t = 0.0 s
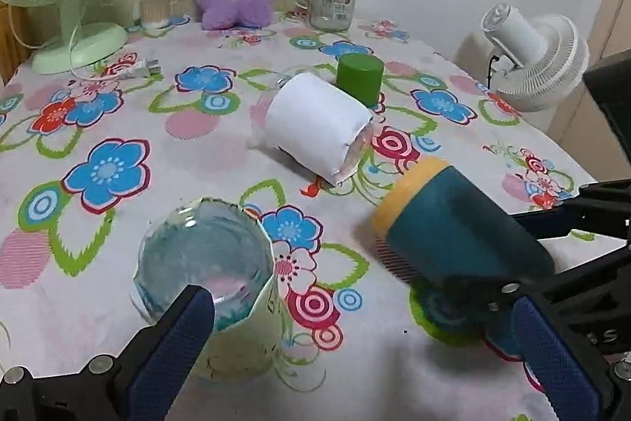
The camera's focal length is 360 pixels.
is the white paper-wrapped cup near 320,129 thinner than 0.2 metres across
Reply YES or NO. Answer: YES
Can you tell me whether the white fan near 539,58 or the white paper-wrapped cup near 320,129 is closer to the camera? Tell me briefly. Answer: The white paper-wrapped cup, I think.
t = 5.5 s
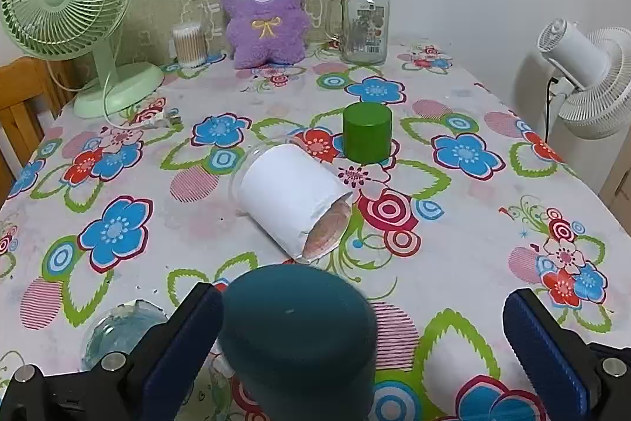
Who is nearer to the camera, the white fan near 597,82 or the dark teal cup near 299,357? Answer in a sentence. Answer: The dark teal cup is in front.
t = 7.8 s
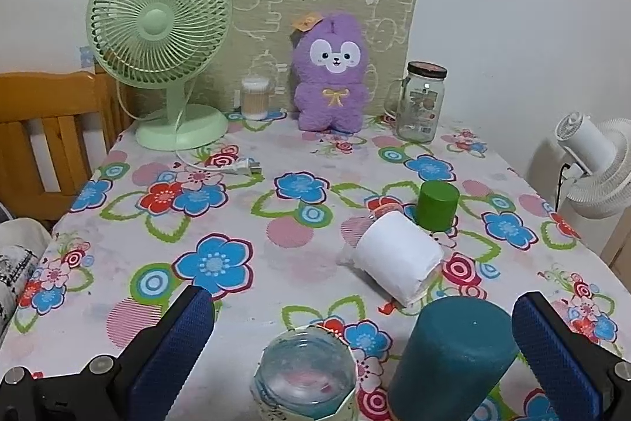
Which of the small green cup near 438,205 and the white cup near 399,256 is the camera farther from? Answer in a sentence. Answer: The small green cup is farther.
